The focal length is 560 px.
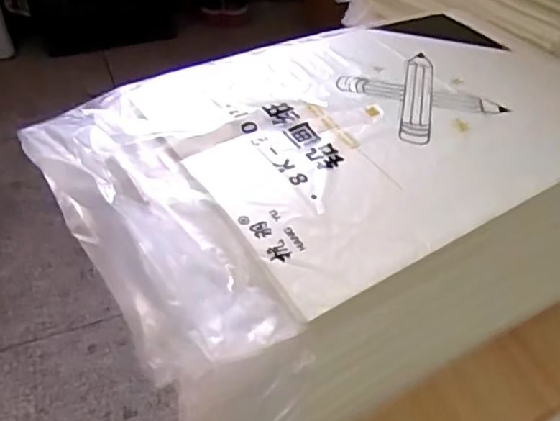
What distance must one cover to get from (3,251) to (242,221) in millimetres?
1634

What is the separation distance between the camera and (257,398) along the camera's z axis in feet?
1.20

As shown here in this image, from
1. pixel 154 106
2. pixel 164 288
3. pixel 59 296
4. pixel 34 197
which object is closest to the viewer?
pixel 164 288

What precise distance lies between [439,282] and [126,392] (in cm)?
120.1

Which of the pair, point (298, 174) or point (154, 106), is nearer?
point (298, 174)

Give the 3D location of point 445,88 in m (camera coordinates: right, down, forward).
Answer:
(0.142, -0.104, 0.471)

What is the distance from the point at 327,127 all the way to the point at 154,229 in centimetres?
15.9

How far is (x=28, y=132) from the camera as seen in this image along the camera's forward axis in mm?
412

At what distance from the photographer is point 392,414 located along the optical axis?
1.780 ft

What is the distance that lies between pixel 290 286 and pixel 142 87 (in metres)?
0.23

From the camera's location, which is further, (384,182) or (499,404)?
(499,404)

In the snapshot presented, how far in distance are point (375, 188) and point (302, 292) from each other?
0.319 ft

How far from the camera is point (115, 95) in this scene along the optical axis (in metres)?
0.45

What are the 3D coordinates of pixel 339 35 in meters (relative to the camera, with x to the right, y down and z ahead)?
(0.058, -0.167, 0.536)

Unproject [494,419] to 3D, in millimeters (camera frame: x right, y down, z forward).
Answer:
(218, 213, 546)

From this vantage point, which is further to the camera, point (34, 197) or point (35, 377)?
point (34, 197)

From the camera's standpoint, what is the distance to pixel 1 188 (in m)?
1.94

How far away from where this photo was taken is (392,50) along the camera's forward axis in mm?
516

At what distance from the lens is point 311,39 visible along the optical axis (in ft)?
1.75

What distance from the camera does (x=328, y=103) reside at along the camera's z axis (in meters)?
0.45

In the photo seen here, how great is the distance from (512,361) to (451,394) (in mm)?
86

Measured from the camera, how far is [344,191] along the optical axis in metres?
0.38

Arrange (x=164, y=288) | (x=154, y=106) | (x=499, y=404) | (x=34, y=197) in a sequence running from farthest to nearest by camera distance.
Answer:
(x=34, y=197) → (x=499, y=404) → (x=154, y=106) → (x=164, y=288)
